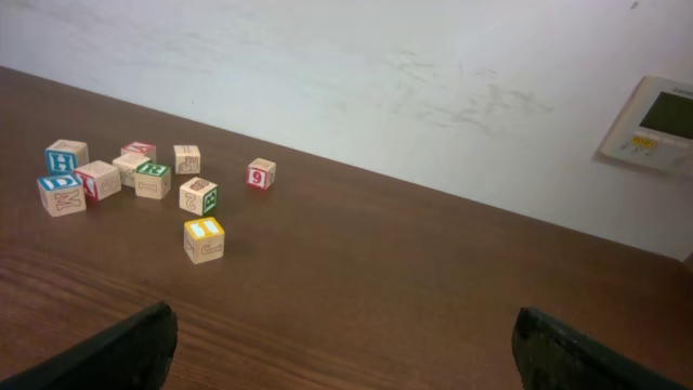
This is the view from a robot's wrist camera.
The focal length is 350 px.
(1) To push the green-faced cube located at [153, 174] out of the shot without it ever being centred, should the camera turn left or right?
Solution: right
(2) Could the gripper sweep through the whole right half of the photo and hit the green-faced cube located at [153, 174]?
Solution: no
